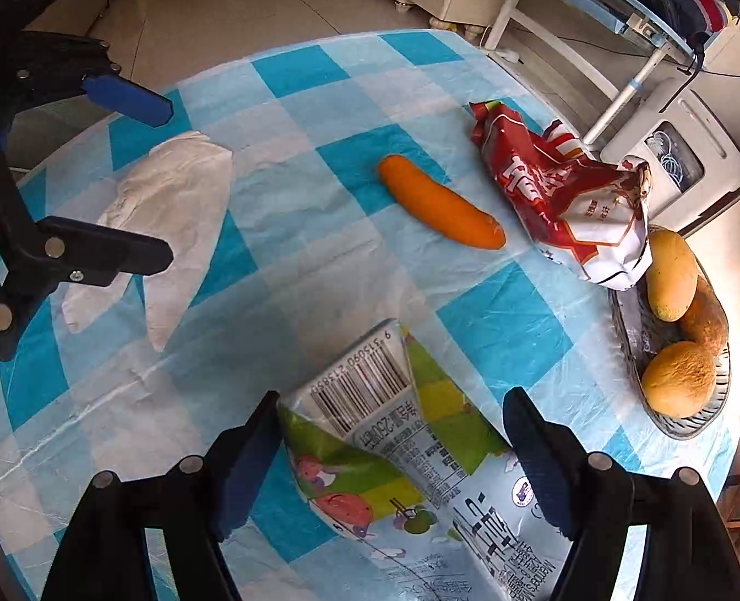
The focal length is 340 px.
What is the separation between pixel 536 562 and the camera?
0.242 feet

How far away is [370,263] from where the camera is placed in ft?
0.491

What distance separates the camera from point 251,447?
0.275 feet

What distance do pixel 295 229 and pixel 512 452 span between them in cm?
12.7

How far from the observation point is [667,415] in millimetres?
128

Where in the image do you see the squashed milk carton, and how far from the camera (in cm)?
(395,468), 8.7 cm

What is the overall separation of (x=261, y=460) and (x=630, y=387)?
189mm

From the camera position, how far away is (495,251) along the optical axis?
0.163 metres

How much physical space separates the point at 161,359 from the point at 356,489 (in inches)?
3.74

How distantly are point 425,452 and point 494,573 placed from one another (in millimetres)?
49

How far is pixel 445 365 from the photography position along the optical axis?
13.7 centimetres

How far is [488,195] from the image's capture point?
0.575 feet

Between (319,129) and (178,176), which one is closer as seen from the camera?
(178,176)

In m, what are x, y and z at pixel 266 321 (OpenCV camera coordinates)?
(-0.042, 0.008, 0.134)

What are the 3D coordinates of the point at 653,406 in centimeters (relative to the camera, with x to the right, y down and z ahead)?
(15.5, 5.9, 13.1)

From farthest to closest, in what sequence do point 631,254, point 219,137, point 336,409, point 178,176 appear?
point 219,137, point 178,176, point 631,254, point 336,409

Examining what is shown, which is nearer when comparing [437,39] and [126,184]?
[126,184]

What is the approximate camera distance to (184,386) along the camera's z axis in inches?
4.66
